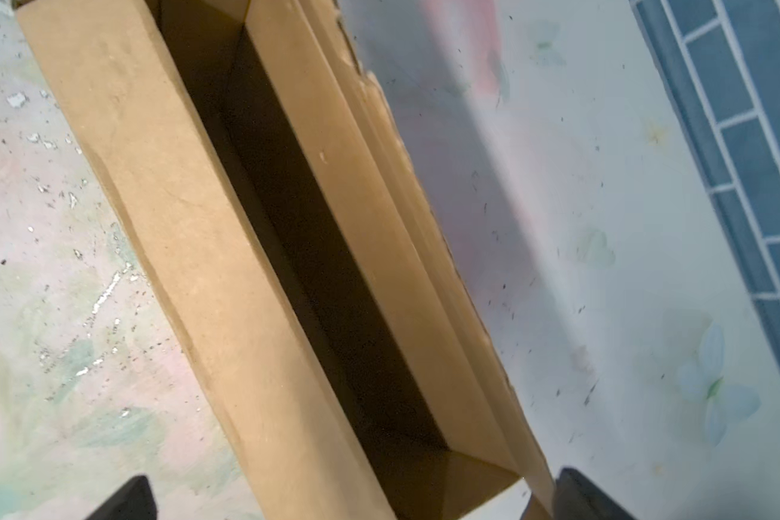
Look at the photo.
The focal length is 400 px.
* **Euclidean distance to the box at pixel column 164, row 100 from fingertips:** 0.147 metres
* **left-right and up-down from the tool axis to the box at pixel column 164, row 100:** left 0.070 metres; up 0.069 metres
